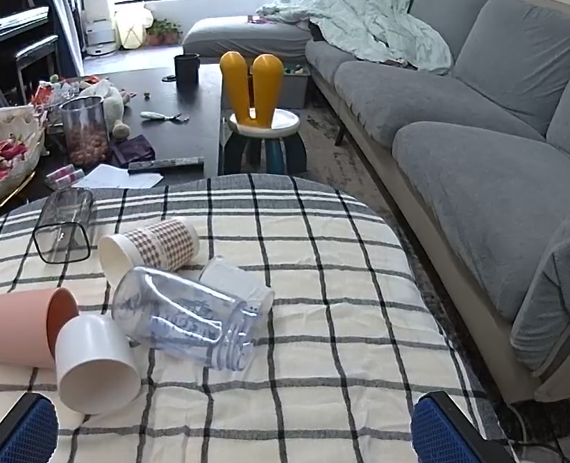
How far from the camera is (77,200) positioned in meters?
0.477

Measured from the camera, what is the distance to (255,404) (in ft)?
1.080

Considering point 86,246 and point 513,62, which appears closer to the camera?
point 86,246

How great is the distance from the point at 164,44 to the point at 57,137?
4004 mm

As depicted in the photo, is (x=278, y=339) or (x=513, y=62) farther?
(x=513, y=62)

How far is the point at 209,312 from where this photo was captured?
33.4 cm

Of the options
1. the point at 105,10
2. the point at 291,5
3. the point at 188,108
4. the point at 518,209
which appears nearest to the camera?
the point at 518,209

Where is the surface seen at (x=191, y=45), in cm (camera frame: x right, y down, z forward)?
(-52.9, -113.6, 237.2)

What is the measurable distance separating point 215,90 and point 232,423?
4.015ft

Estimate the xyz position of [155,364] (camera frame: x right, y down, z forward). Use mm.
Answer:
(-114, 117, 355)

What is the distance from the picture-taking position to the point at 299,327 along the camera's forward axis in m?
0.402

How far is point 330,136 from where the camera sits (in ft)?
6.805

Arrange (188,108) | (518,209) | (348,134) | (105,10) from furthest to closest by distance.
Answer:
(105,10) > (348,134) > (188,108) > (518,209)

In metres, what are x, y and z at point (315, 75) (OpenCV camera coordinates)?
(0.180, -0.851, 2.224)

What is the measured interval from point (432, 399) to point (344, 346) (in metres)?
0.296

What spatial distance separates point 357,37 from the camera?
1.975 m

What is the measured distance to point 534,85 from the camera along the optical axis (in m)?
1.315

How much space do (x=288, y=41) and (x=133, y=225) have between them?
212.3cm

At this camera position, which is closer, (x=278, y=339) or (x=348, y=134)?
(x=278, y=339)

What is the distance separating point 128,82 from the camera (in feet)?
4.711

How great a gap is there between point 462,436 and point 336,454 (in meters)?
0.246

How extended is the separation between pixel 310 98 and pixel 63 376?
2373 mm

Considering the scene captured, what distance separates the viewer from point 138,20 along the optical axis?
13.573ft
